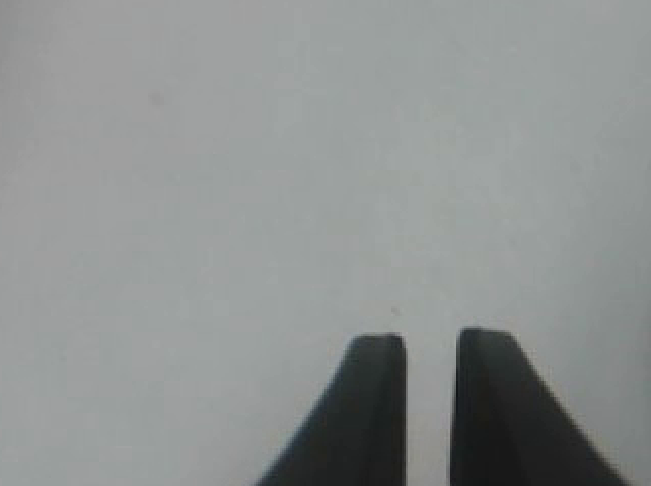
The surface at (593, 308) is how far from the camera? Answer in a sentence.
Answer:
Along the camera's viewing axis, the surface at (593, 308) is 21.3cm out.
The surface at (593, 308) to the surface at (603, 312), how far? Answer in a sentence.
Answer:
distance from the surface at (593, 308) to the surface at (603, 312) is roughly 0.2cm
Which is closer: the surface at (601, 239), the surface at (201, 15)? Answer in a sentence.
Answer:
From the camera's viewpoint, the closer of the surface at (601, 239) and the surface at (201, 15) is the surface at (601, 239).
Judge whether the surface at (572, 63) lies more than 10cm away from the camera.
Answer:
yes
